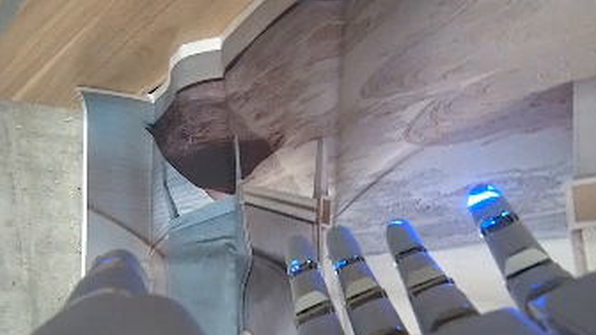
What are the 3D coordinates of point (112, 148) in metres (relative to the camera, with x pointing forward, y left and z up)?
(0.676, 0.318, 0.027)

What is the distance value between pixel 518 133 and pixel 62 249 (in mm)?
764

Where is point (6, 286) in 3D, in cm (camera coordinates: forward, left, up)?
(63.6, 50.2, -18.8)

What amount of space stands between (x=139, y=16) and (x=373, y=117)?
14.25 inches

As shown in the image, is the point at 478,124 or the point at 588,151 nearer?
the point at 588,151

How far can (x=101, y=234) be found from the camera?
0.64 m

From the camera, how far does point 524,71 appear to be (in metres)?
0.24

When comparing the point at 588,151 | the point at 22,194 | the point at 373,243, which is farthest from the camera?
the point at 22,194

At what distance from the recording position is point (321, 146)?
1.170ft

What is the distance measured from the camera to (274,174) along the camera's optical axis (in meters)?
0.42

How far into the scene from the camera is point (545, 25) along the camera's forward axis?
238 millimetres

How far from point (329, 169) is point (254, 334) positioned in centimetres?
21.0

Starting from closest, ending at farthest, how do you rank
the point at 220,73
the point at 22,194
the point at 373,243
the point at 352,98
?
1. the point at 373,243
2. the point at 352,98
3. the point at 220,73
4. the point at 22,194

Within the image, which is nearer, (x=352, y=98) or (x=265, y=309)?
(x=352, y=98)

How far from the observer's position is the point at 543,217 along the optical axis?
231mm

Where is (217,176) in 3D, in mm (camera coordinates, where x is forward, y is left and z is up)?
(557, 115, -14)

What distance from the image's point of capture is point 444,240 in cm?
26.5

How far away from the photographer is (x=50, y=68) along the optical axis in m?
0.62

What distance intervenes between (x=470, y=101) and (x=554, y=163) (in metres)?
0.06

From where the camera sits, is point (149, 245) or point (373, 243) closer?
point (373, 243)

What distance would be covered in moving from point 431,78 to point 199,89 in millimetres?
393

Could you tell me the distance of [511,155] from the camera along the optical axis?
244 millimetres

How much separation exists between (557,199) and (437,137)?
3.08 inches
